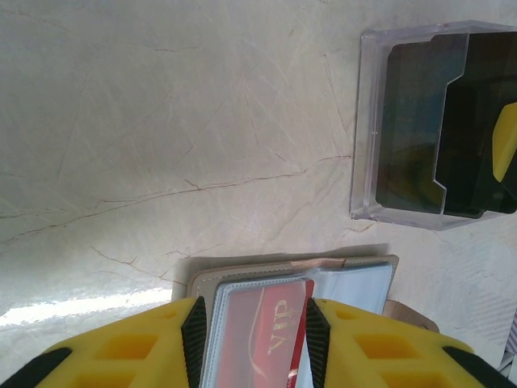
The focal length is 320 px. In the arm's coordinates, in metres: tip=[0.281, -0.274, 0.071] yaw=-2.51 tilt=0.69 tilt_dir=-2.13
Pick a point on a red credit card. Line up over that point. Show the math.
Red credit card: pixel (264, 331)
Where the gripper would land: (179, 258)
Offset right in the picture ≈ 0.038 m
Offset up in the picture ≈ -0.045 m
Picture right, in the arm's axes = (cos(yaw), sin(yaw)) = (cos(-2.51), sin(-2.51)) = (-0.807, -0.590)
Picture up, in the arm's axes = (-sin(yaw), cos(yaw)) = (0.590, -0.807)
Move = offset right × picture right + offset up × picture up = 0.038 × (-0.807, -0.590) + (-0.045) × (0.590, -0.807) = (-0.057, 0.014) m
Goal = tip + move = (0.281, -0.274) + (-0.057, 0.014) = (0.224, -0.260) m
Length of the move = √((-0.057)² + 0.014²) = 0.059 m
Already lined up (within 0.02 m)? 0.059 ≥ 0.02, so no
